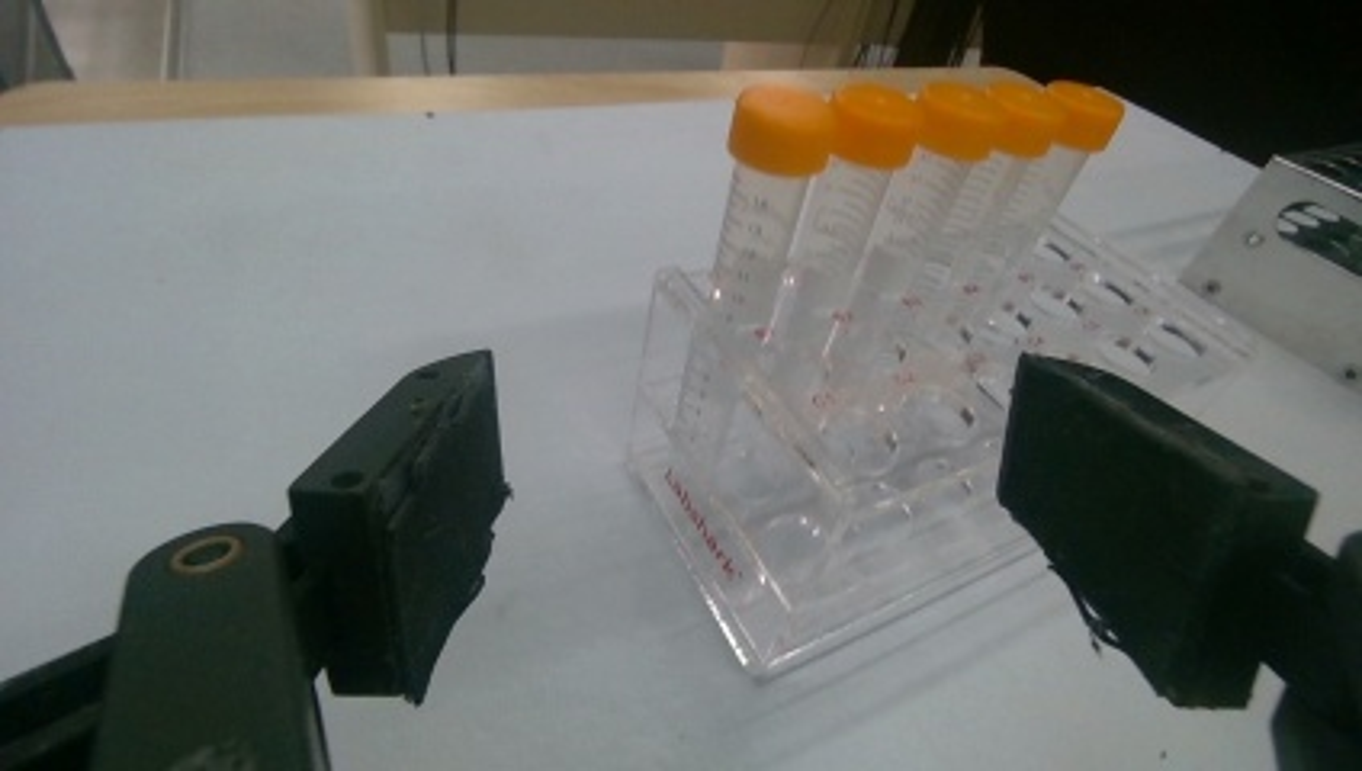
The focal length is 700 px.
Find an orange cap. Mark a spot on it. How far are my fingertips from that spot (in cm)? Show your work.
Where the fingertips would meet: pixel (742, 397), depth ≈ 11.2 cm
Orange cap: pixel (782, 130), depth ≈ 13.7 cm
Ahead = object depth − fingertip depth = 13.7 − 11.2 = 2.5 cm
Right of the fingertips ≈ 1.0 cm
Down from the fingertips ≈ -5.2 cm
Straight-line distance = √(ahead² + right² + down²) = √(2.5² + 1.0² + (-5.2)²) = 5.9 cm
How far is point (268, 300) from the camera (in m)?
0.251
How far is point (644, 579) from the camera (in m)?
0.194
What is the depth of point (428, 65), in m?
1.464
